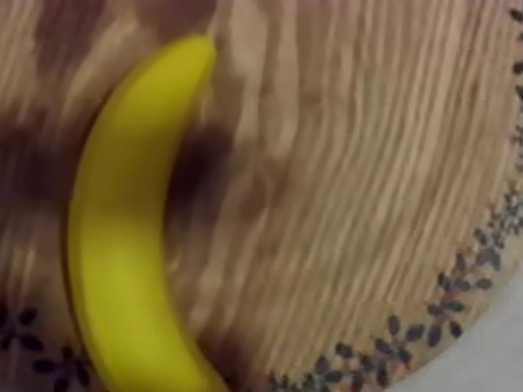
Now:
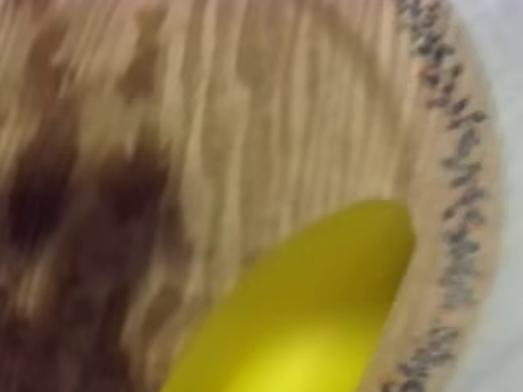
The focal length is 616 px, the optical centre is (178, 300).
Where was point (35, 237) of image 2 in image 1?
[64, 69]
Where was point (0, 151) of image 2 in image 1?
out of view
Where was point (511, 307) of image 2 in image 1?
out of view
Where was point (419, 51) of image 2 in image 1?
out of view
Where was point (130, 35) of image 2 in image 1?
out of view
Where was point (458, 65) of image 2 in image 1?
out of view
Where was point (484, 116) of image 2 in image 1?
out of view
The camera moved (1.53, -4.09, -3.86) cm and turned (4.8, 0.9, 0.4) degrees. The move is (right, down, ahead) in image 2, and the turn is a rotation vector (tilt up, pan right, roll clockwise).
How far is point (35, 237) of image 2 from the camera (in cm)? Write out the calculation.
Match in image 1: (64, 69)
Lens distortion: too large to triangulate
Estimated depth ≈ 26.1 cm
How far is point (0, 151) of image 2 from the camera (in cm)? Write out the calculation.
Match in image 1: out of view, so can't triangulate
Estimated depth ≈ 25.3 cm
